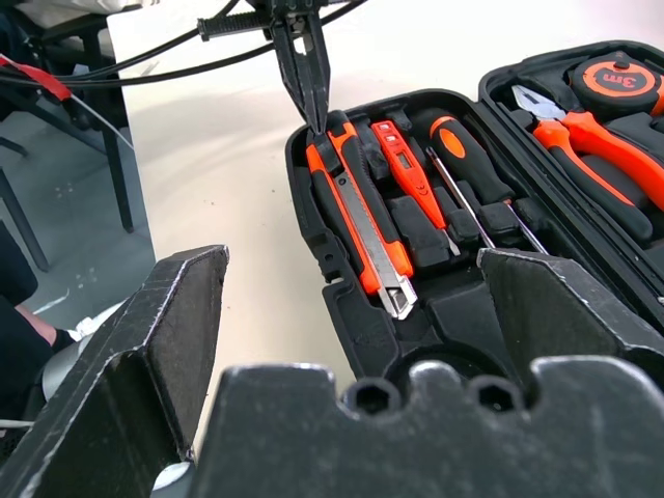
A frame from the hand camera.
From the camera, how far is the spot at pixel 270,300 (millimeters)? Depth: 250 millimeters.
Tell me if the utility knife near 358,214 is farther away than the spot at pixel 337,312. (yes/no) yes
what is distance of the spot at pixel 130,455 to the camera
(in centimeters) It's roughly 6.1 centimeters from the lens.
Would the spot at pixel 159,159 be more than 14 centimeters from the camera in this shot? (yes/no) yes
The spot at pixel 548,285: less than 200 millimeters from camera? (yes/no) yes
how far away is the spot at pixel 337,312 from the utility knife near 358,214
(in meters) Straight line: 0.062 meters.
